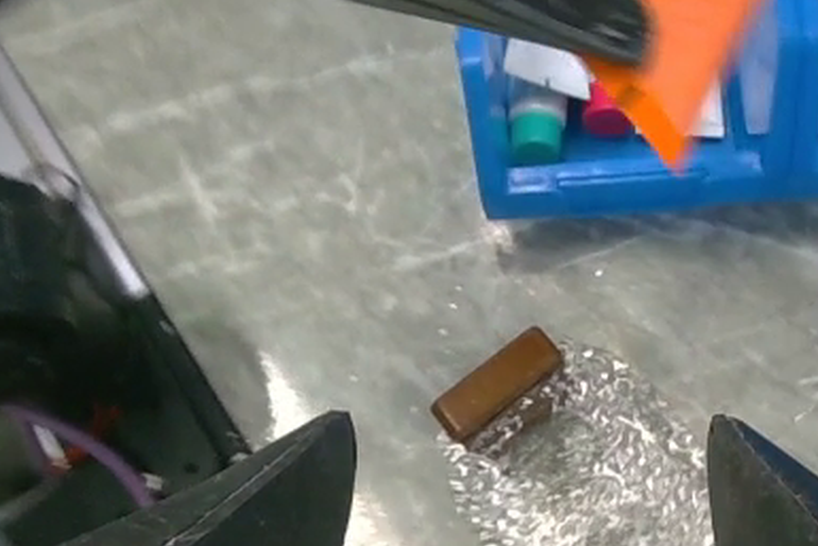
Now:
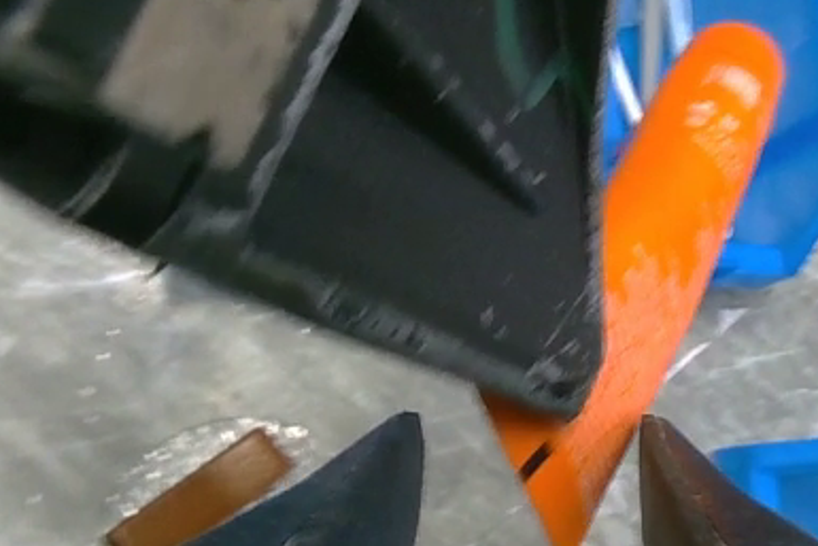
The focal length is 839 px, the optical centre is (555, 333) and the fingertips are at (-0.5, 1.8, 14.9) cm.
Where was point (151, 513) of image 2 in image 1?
[457, 391]
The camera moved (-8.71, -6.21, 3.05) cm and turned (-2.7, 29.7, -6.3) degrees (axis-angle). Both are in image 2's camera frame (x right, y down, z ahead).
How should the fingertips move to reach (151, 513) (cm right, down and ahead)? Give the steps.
Same point in image 1: (457, 391)
Lens distortion: small
With the camera's turn undone = (457, 391) rotated by (2.7, -29.7, 6.3) degrees = (-66, 318)
Disparity in x = -66 - 151 = -217 px
Pixels from centre = -66 - 555 = -621 px
Depth = (focal length × move right - pixels from centre × move ahead) / disparity = (839 × (-8.71) - (-621) × 3.05) / (-217) = (-7307.69 - (-1894.05)) / (-217) = -5413.64 / (-217) = 24.9 cm
Right of the camera = (x - centre x) × depth / focal length = (151 - 555) × 24.9 / 839 = -12.0 cm
Down from the camera = (y - centre y) × depth / focal length = (513 - 333) × 24.9 / 839 = 5.3 cm
From the fingertips = (right, down, depth) - fingertips = (-12.0, 5.3, 24.9) - (-0.5, 1.8, 14.9) = (-11.5, 3.5, 10.0) cm
If I closed now, would that point be between the fingertips? no
